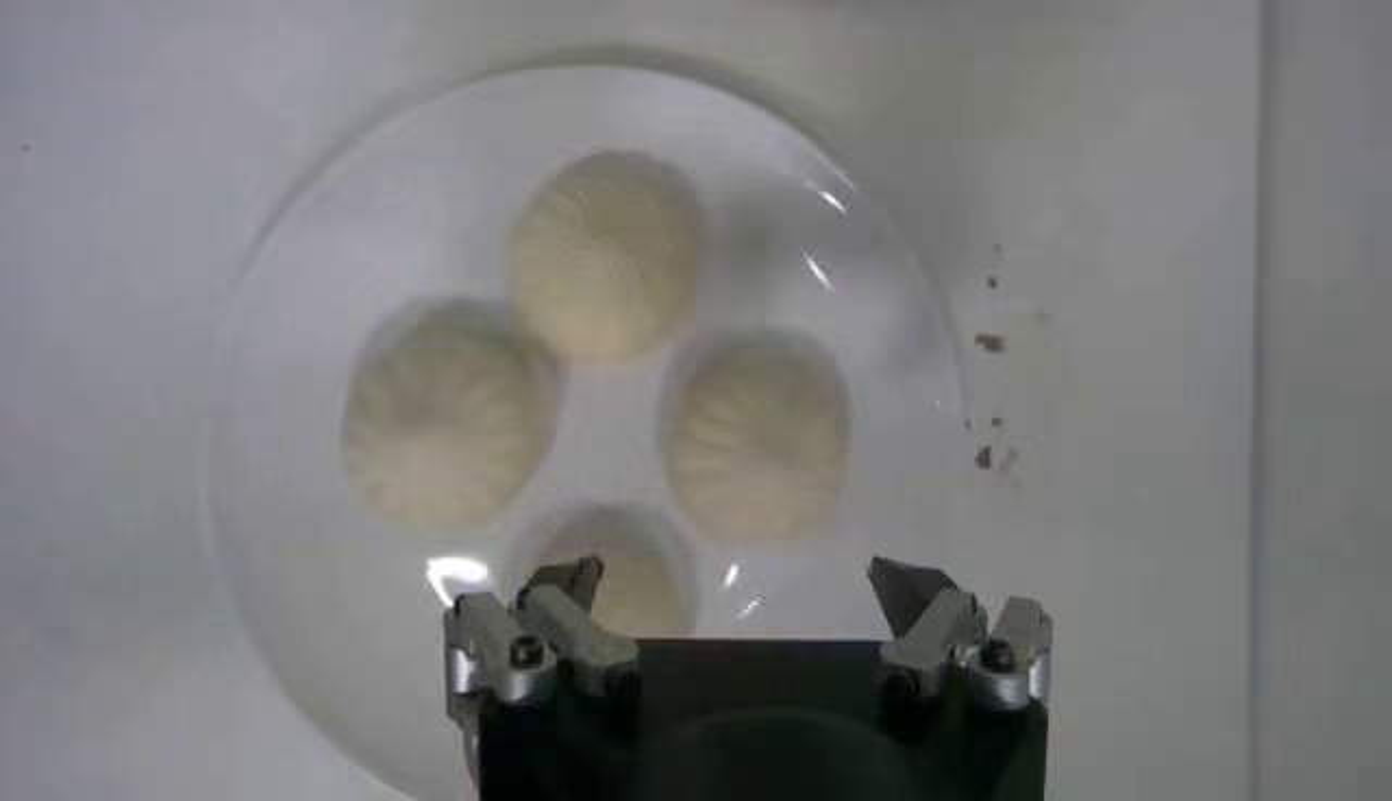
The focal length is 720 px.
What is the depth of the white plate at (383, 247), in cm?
29.9
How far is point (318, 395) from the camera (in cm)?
29.4
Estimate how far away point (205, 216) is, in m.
0.300
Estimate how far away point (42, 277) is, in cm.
29.1
